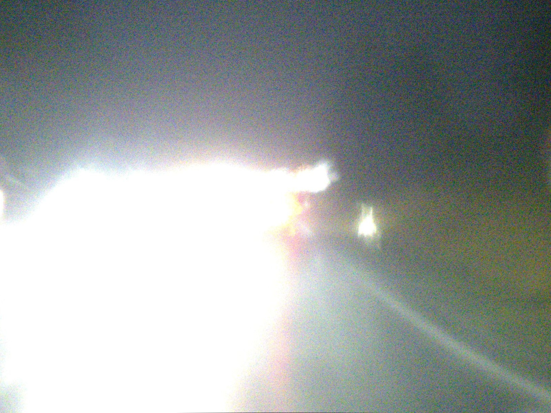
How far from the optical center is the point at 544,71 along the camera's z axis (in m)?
13.7

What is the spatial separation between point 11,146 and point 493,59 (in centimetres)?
2459

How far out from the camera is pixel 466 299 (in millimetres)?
16910

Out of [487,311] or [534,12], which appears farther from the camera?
[487,311]

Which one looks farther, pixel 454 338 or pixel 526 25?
pixel 526 25

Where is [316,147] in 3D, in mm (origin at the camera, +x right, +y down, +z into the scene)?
(2723, -3830, 77136)

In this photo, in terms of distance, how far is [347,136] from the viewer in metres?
77.1

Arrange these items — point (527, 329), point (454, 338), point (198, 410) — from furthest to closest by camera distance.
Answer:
point (527, 329) → point (454, 338) → point (198, 410)

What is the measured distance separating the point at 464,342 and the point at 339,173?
65294mm

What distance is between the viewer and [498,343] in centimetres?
1240

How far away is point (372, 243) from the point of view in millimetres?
30156

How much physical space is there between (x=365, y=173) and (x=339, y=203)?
263 centimetres

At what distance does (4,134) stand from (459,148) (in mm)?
24320

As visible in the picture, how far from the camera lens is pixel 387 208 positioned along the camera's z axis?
30.1 metres

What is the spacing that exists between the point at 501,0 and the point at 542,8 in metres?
0.57

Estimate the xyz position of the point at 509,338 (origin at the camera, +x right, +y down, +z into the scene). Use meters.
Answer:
(2.68, 1.50, 13.48)

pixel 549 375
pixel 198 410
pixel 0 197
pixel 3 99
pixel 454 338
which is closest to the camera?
pixel 198 410

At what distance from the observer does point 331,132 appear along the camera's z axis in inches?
3034

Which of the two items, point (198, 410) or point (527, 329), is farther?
point (527, 329)

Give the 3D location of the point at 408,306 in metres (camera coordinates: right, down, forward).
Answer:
(1.78, 1.33, 15.76)

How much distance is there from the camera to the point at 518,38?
13.9m

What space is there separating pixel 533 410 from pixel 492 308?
300 inches

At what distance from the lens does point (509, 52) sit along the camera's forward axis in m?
13.8
